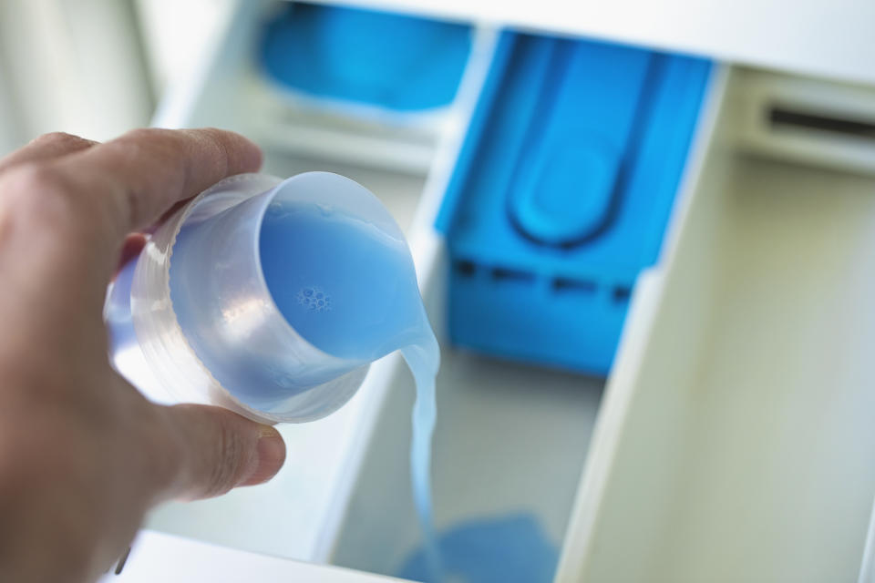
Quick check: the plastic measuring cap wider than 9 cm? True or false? false
